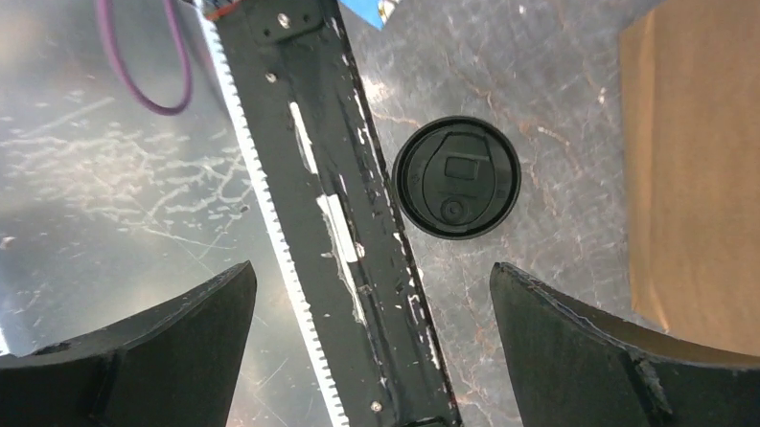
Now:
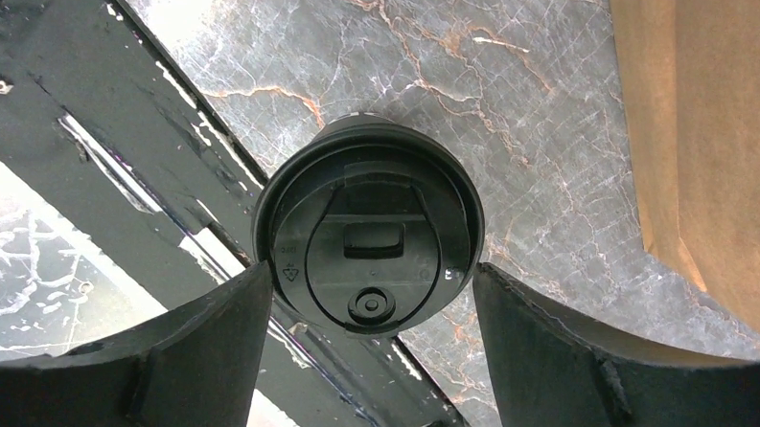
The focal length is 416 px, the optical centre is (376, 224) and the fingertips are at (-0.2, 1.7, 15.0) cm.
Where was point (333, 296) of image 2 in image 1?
[434, 198]
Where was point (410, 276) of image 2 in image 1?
[477, 193]
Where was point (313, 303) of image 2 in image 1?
[423, 201]
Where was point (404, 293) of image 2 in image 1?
[472, 205]
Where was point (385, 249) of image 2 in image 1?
[465, 176]
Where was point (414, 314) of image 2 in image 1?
[471, 224]
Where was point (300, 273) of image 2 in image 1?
[420, 180]
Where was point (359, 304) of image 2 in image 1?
[447, 207]
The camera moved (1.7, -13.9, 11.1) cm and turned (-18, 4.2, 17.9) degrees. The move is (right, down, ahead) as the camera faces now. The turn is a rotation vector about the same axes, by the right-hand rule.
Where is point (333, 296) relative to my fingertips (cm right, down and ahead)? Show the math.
In image 1: (434, 198)
Lens distortion: small
With the camera's turn undone = (434, 198) rotated by (18, -4.2, -17.9) degrees = (374, 49)
Shift in y = 49 − 296 = -247 px
Pixels from centre = 49 − 224 = -175 px
Depth = (focal length × move down − pixels from centre × move ahead) / shift = (416 × (-13.9) − (-175) × 11.1) / (-247) = (-5782.4 − (-1942.5)) / (-247) = -3839.9 / (-247) = 15.5 cm
Right of the camera = (x − centre x) × depth / focal length = (333 − 376) × 15.5 / 416 = -1.6 cm
Down from the camera = (y − centre y) × depth / focal length = (296 − 224) × 15.5 / 416 = 2.7 cm
Offset = (right, down, depth) − fingertips = (-1.6, 2.7, 15.5) − (-0.2, 1.7, 15.0) = (-1.4, 1.0, 0.5) cm
Would the fingertips close on that exact spot? maybe
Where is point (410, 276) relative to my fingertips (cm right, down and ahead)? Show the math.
In image 1: (477, 193)
Lens distortion: small
With the camera's turn undone = (477, 193) rotated by (18, -4.2, -17.9) degrees = (416, 29)
Shift in y = 29 − 276 = -247 px
Pixels from centre = 29 − 224 = -195 px
Depth = (focal length × move down − pixels from centre × move ahead) / shift = (416 × (-13.9) − (-195) × 11.1) / (-247) = (-5782.4 − (-2164.5)) / (-247) = -3617.9 / (-247) = 14.6 cm
Right of the camera = (x − centre x) × depth / focal length = (410 − 376) × 14.6 / 416 = 1.2 cm
Down from the camera = (y − centre y) × depth / focal length = (276 − 224) × 14.6 / 416 = 1.8 cm
Offset = (right, down, depth) − fingertips = (1.2, 1.8, 14.6) − (-0.2, 1.7, 15.0) = (1.4, 0.1, -0.4) cm
Would the fingertips close on that exact spot? yes
